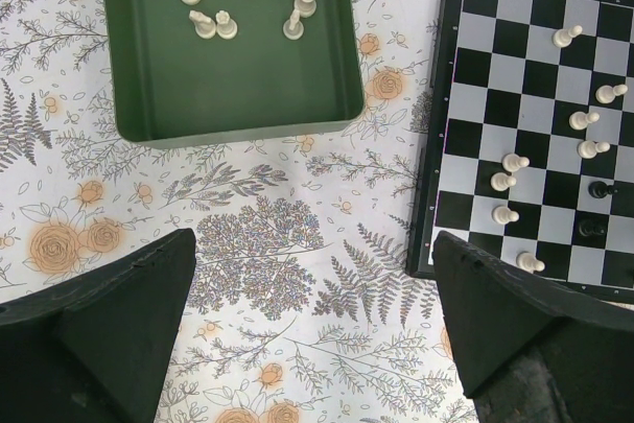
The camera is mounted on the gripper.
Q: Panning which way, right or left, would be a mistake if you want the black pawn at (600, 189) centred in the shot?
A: left
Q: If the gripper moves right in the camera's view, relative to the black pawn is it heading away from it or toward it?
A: toward it
